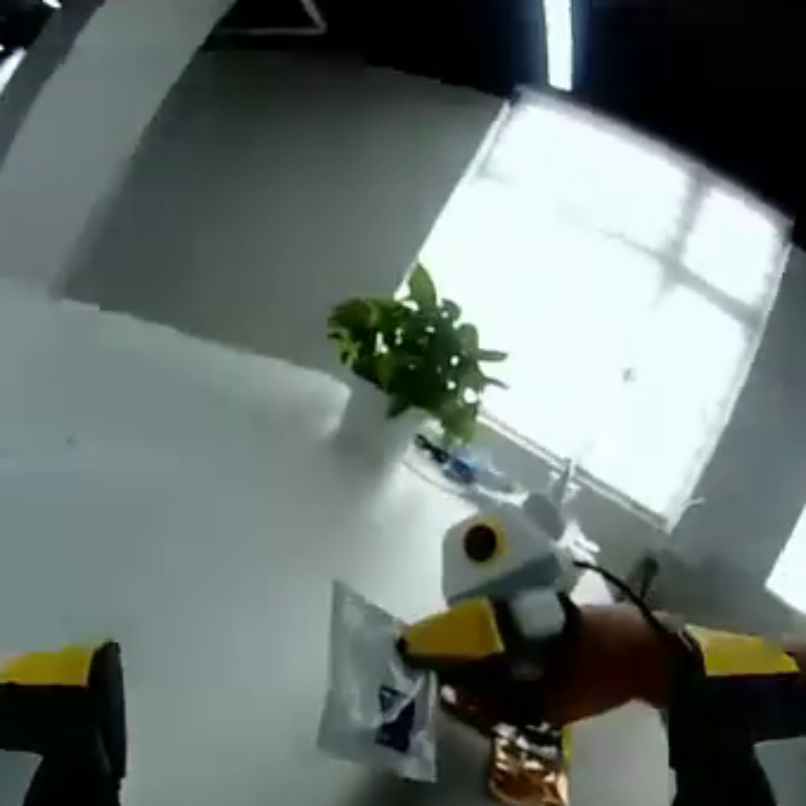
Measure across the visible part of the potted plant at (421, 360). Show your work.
Physical size ~ 30.1 cm
Endpoints: (350, 367), (504, 353)
Size in the image = sqrt((504 - 350)**2 + (367 - 353)**2) = 155 px
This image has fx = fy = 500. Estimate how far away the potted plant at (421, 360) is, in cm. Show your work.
Depth = focal length * physical size / size in the image = 500 * 30.1 / 155 = 97.1 cm
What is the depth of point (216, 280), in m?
2.693
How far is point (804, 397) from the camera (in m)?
1.916
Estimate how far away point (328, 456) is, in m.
0.821
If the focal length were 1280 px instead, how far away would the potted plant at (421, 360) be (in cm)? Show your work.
Depth = focal length * physical size / size in the image = 1280 * 30.1 / 155 = 248.6 cm
